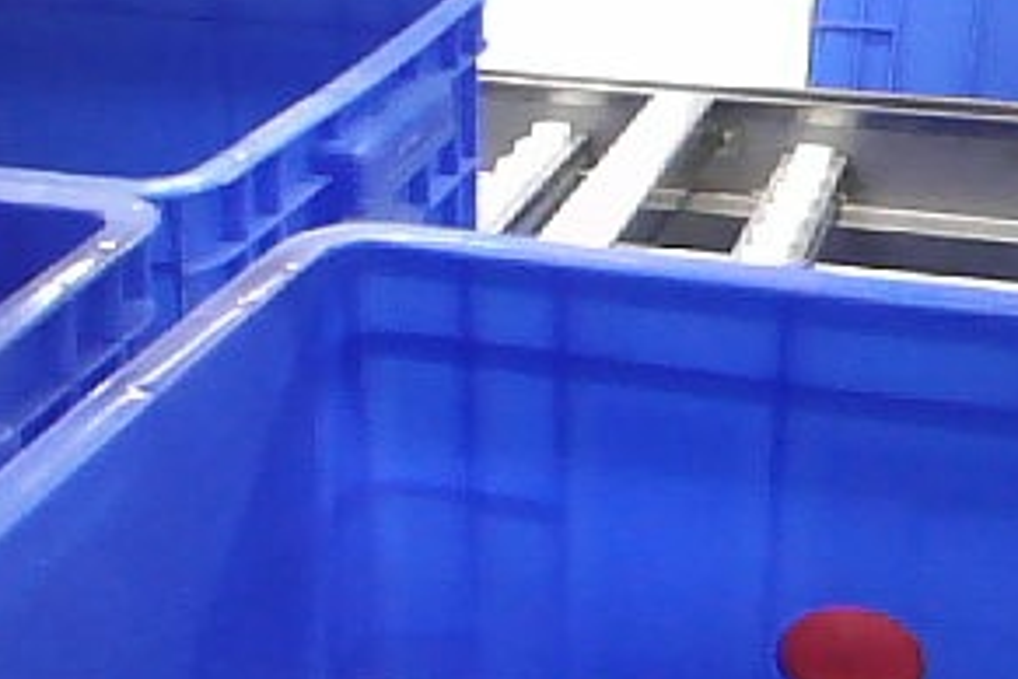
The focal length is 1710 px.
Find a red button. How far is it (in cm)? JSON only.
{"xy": [851, 659], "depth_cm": 43.5}
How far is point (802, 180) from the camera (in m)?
1.005
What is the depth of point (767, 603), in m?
0.488
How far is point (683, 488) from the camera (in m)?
0.480
